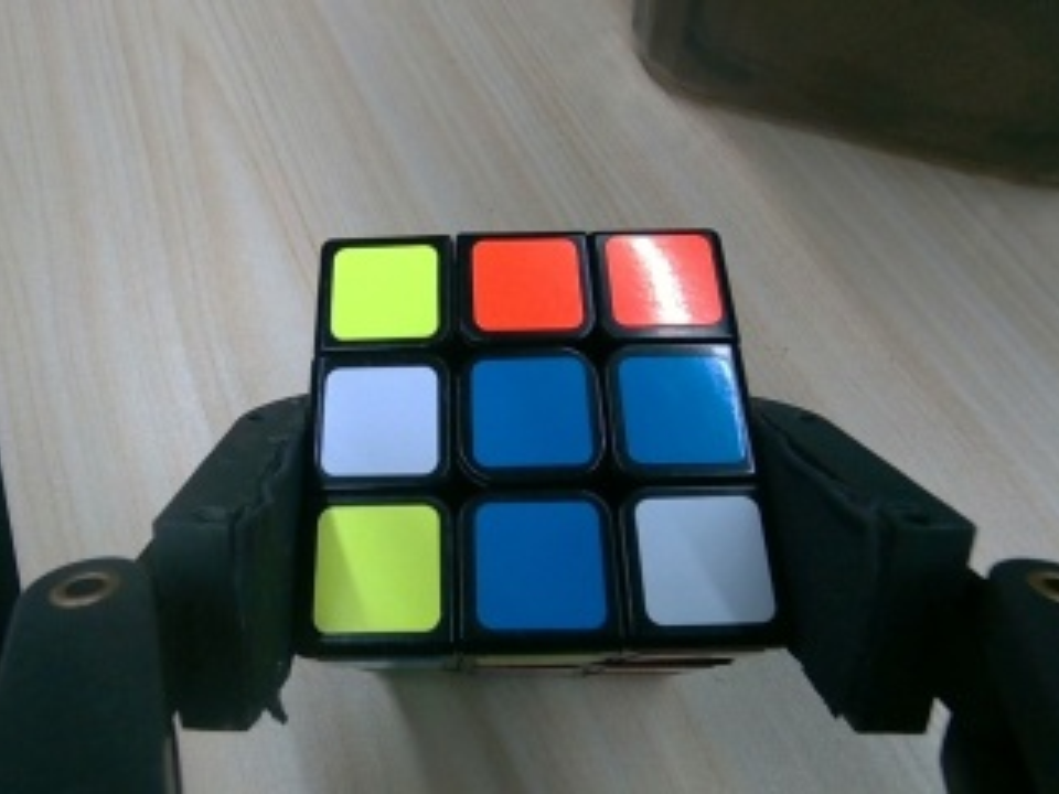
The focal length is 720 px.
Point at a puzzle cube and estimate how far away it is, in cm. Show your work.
Location: (537, 438)
Opposite edges: (315, 457), (749, 448)
Size in the image = √((749 - 315)² + (457 - 448)²) = 434 px
Real size ≈ 4.6 cm
Distance from the camera = focal length × real size / size in the image = 720 × 4.6 / 434 = 7.6 cm
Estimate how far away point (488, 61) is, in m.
0.194
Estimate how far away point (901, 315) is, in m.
0.156
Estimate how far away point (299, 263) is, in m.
0.170
